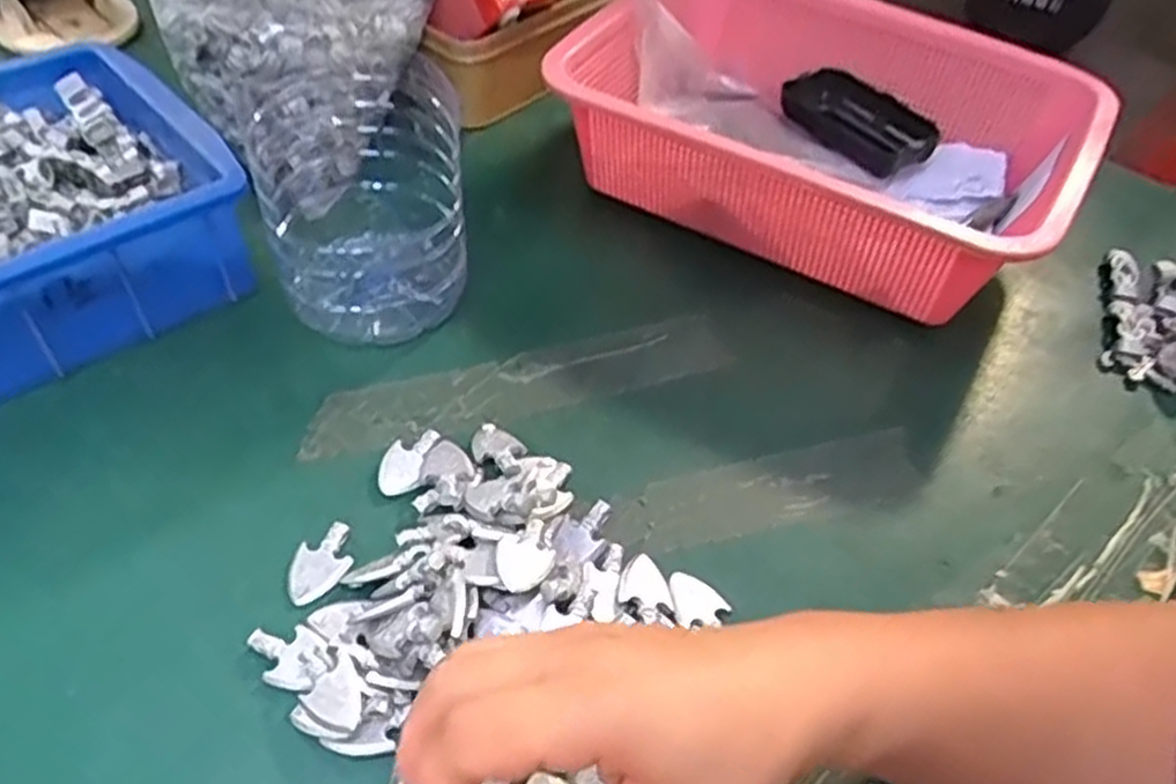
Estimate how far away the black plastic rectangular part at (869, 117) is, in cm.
56.1
